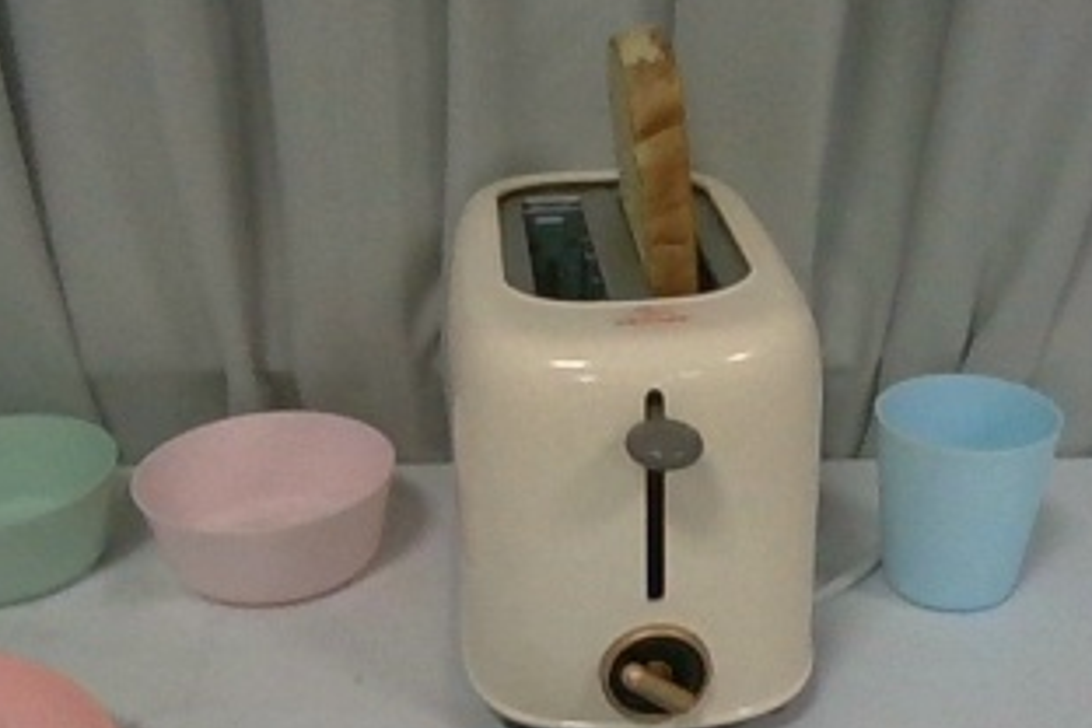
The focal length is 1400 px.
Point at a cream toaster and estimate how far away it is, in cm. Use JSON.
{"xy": [638, 435], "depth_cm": 43.8}
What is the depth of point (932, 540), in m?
0.58
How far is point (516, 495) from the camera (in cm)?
47.2
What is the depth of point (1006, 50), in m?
0.57
